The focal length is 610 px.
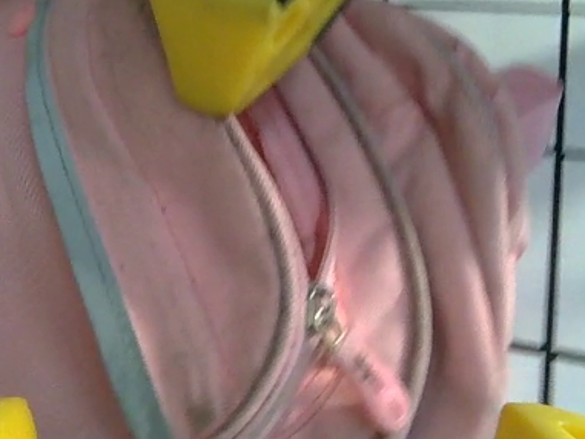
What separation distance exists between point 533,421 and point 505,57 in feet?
0.922

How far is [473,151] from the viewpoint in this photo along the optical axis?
0.650 feet

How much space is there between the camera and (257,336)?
152mm

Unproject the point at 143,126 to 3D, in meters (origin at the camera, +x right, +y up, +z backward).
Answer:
(-0.043, 0.027, -0.173)

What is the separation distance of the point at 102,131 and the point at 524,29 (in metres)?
0.257

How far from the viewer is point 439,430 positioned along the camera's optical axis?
170 mm

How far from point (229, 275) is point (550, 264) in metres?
0.166

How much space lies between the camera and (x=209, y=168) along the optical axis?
0.164 m

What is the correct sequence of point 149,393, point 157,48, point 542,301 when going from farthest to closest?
1. point 542,301
2. point 157,48
3. point 149,393

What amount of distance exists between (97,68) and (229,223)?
2.67 inches

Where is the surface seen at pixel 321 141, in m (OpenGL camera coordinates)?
(0.009, 0.024, -0.191)

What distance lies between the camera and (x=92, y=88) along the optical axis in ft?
0.592

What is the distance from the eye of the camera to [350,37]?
22.5 centimetres

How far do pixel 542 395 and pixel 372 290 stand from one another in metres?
0.108

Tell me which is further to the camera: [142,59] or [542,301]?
[542,301]

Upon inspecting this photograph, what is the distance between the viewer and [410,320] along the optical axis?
17.4 cm

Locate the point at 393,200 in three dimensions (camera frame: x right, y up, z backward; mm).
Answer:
(31, 6, -188)

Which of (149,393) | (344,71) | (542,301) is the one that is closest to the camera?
(149,393)

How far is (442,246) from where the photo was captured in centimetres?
18.5

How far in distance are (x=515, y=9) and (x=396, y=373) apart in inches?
10.36

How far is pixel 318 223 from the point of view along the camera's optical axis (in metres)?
0.180

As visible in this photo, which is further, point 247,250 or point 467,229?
point 467,229

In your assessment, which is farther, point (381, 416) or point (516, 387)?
point (516, 387)
